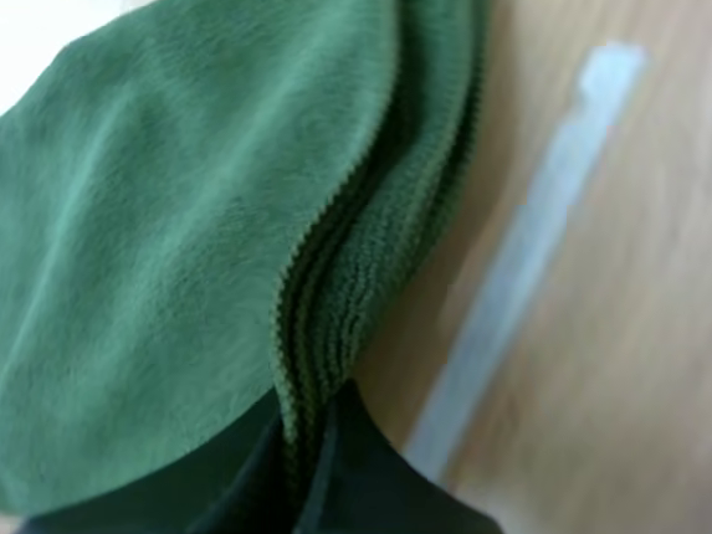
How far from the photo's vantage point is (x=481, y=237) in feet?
0.42

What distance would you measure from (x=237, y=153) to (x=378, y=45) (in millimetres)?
55

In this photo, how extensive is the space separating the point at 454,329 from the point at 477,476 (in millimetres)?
38

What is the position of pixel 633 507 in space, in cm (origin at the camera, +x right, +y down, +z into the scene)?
(6.2, 5.4, 10.4)

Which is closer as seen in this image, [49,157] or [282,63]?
[282,63]

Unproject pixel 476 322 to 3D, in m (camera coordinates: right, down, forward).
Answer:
(0.032, 0.015, 0.127)

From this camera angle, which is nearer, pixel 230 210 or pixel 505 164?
pixel 505 164

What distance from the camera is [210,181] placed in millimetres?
161

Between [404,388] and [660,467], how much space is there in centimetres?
6.1

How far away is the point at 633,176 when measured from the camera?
0.11 meters

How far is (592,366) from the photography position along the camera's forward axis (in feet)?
0.36

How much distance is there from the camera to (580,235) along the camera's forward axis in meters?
0.12

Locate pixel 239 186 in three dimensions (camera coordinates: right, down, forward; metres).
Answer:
(-0.037, -0.025, 0.153)

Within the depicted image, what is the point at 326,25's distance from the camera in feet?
0.49

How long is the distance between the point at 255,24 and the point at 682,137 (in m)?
0.13

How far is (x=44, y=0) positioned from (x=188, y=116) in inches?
7.37

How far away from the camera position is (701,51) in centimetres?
10.5

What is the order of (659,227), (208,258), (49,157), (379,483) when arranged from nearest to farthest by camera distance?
(379,483), (659,227), (208,258), (49,157)

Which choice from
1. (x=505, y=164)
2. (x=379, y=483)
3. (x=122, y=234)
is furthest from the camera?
(x=122, y=234)

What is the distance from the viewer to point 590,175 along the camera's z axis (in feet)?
0.38

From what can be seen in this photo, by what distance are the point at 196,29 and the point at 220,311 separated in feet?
0.33

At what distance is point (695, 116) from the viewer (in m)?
0.10
